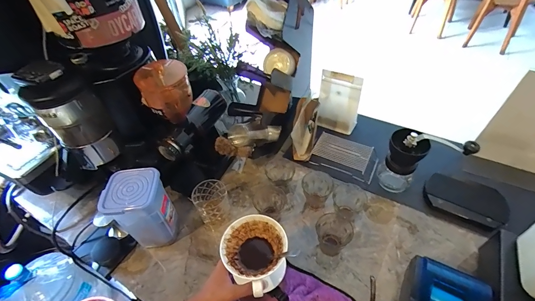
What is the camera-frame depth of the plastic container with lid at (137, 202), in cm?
62.6
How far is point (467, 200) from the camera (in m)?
0.671
